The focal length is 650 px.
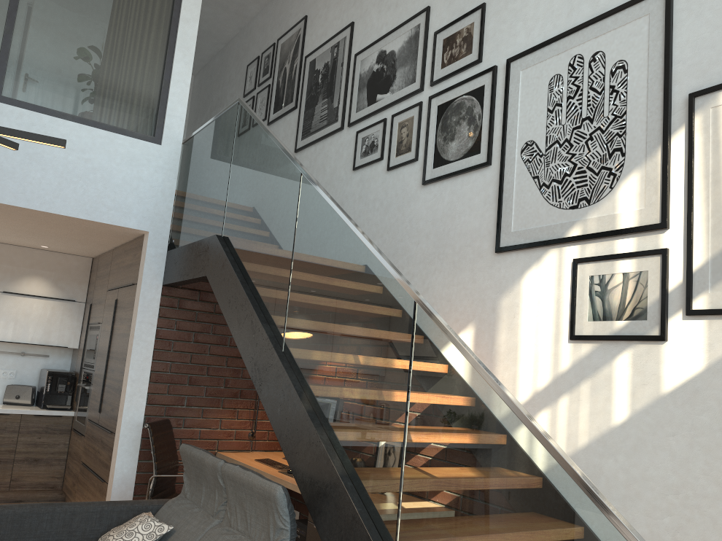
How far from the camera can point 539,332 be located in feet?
11.1

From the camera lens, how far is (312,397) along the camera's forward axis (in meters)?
2.92

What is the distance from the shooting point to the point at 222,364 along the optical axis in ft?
17.2

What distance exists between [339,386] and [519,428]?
3.35 ft

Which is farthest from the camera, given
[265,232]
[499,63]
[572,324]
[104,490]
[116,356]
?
[116,356]

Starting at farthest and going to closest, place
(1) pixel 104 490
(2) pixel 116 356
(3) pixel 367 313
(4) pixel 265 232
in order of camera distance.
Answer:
1. (2) pixel 116 356
2. (1) pixel 104 490
3. (4) pixel 265 232
4. (3) pixel 367 313

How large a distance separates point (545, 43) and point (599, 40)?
37 cm

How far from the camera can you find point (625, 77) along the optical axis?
316 cm

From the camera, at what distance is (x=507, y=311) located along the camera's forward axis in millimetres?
3583

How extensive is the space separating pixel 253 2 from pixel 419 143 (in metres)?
4.08

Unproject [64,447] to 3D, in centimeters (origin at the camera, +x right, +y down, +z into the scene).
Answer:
(-284, 170, 620)

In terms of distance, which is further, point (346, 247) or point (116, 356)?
point (116, 356)

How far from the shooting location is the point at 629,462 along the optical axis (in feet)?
9.31

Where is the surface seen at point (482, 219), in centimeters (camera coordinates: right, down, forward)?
(73, -30, 388)

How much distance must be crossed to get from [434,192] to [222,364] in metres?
2.27

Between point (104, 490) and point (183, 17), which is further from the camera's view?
point (183, 17)

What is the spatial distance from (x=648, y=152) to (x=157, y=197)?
3.59 metres

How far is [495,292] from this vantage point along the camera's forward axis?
3.69 meters

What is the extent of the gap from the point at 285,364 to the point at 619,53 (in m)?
2.26

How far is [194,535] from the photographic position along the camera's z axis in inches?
123

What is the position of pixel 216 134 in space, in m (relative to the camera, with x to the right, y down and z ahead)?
(-1.04, -0.98, 4.65)

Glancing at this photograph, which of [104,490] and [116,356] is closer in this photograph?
[104,490]

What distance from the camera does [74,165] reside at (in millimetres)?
4748
